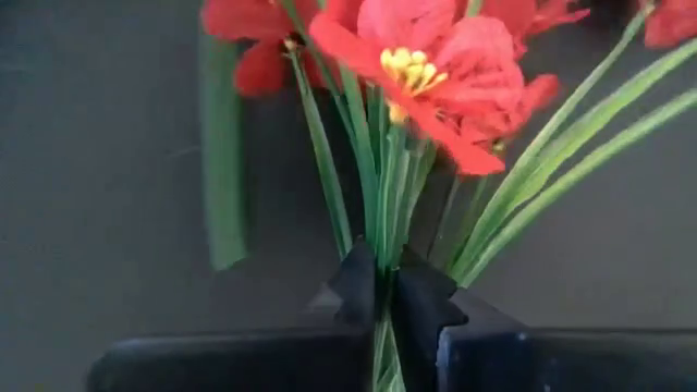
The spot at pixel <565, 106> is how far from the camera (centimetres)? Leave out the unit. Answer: 11.3
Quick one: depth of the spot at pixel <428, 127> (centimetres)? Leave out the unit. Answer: 8.6
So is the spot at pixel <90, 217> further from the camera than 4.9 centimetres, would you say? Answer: Yep.
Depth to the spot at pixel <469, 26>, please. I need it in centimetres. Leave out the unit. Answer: 8.6
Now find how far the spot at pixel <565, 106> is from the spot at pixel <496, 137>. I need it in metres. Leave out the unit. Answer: 0.038
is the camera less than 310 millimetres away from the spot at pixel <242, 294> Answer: Yep.
